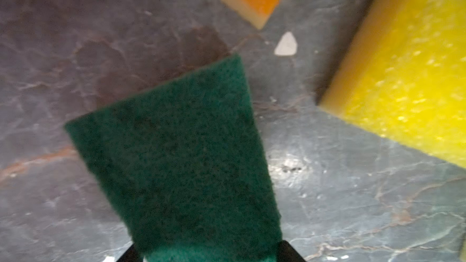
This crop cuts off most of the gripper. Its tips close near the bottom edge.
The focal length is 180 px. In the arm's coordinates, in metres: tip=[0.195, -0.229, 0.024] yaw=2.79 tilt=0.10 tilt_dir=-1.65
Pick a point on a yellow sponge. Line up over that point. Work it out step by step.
Yellow sponge: pixel (396, 91)
Spot straight below the gripper: (208, 226)
Offset right in the picture ≈ 0.068 m
Offset up in the picture ≈ 0.076 m
Picture right, in the arm's axes = (cos(yaw), sin(yaw)) = (cos(2.79), sin(2.79)) = (-0.939, 0.344)
Picture up, in the arm's axes = (-sin(yaw), cos(yaw)) = (-0.344, -0.939)
Move = offset right × picture right + offset up × picture up = 0.068 × (-0.939, 0.344) + 0.076 × (-0.344, -0.939) = (-0.090, -0.048) m
Target = tip + move = (0.195, -0.229) + (-0.090, -0.048) = (0.105, -0.277) m
Length of the move = √((-0.090)² + (-0.048)²) = 0.102 m
Lined up to begin with (within 0.02 m)? 0.102 ≥ 0.02, so no
